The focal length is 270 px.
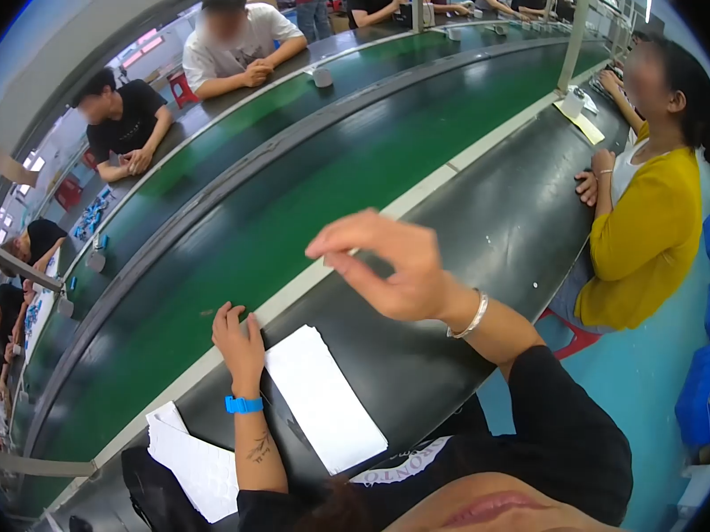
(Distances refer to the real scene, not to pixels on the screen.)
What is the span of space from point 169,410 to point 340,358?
0.357 metres

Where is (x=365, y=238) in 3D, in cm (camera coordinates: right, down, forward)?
(0.6, -1.6, 16.2)

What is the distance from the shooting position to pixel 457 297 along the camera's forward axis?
9.18 inches

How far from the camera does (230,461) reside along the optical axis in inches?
13.34

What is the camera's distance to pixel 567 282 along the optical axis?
1.810 ft

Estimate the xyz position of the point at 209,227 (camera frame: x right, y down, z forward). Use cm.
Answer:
(-33.0, -8.9, 55.4)

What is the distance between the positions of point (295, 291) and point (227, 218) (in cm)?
26.0

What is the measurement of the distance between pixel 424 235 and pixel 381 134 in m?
0.487

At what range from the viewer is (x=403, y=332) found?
1.296ft

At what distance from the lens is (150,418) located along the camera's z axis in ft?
1.209

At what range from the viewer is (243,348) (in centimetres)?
37.2

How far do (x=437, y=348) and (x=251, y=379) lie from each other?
0.282 m

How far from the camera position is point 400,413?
36.2cm

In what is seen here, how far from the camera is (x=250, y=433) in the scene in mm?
322

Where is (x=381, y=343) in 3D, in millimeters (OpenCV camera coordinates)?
(39, 115, 394)

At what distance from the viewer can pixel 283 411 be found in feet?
1.248

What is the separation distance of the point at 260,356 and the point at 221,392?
0.108 m
